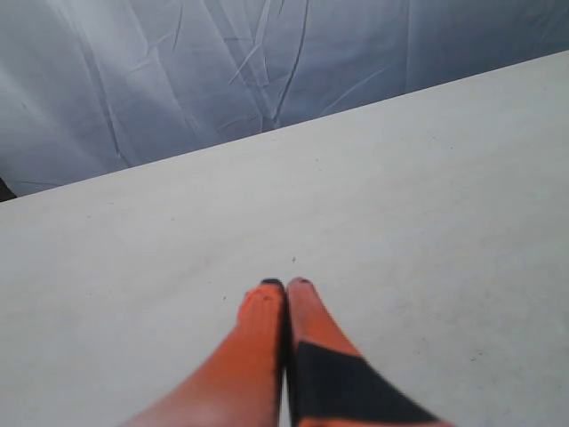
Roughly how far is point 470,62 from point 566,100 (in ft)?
0.781

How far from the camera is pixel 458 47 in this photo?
804 mm

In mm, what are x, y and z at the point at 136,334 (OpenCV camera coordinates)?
(-149, 143, 448)

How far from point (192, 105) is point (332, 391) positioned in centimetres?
74.0

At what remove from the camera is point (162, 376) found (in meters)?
0.413

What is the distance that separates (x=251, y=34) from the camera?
708 millimetres

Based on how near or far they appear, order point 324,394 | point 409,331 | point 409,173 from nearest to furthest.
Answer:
1. point 324,394
2. point 409,331
3. point 409,173

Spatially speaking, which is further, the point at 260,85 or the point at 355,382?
the point at 260,85

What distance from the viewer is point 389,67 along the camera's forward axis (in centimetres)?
80.6

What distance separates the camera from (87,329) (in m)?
0.460

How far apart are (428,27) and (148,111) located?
1.647 feet

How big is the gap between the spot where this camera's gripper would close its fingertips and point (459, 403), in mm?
316

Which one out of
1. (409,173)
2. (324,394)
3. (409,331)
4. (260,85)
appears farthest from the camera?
(260,85)

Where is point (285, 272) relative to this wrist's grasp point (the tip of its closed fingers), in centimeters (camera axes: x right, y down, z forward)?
(0.1, 5.4, 35.8)

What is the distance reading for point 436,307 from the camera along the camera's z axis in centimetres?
42.7

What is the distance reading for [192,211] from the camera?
565 mm

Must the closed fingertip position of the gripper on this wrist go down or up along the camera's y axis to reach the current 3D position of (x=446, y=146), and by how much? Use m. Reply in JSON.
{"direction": "up", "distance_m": 0.096}

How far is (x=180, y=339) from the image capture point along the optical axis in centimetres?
43.8

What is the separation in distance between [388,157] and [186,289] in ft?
1.024

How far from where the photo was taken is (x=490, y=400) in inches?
14.28

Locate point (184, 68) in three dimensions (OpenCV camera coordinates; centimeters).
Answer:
(-16.1, -20.4, 71.7)

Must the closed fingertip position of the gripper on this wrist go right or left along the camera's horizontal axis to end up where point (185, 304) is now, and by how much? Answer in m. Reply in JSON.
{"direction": "left", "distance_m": 0.105}

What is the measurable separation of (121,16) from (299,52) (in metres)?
0.284

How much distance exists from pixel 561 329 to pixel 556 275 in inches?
2.35

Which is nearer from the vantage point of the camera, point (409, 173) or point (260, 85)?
point (409, 173)

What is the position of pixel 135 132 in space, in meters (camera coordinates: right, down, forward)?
(-0.255, -0.105, 0.761)

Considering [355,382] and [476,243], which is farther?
[476,243]
